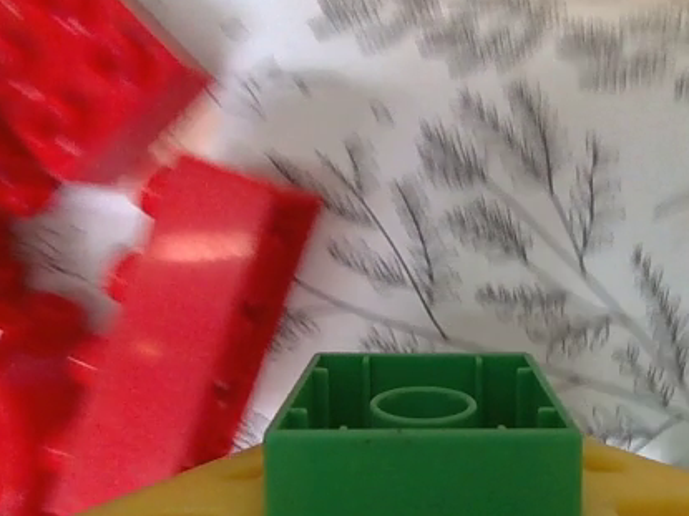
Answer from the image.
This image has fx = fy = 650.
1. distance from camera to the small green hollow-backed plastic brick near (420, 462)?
About 0.063 m.
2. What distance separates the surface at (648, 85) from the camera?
About 0.119 m.
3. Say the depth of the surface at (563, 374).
About 0.125 m.
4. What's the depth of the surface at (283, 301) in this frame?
About 0.133 m.
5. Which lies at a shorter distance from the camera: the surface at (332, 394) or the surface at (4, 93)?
The surface at (332, 394).
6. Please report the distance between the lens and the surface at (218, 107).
About 0.137 m.
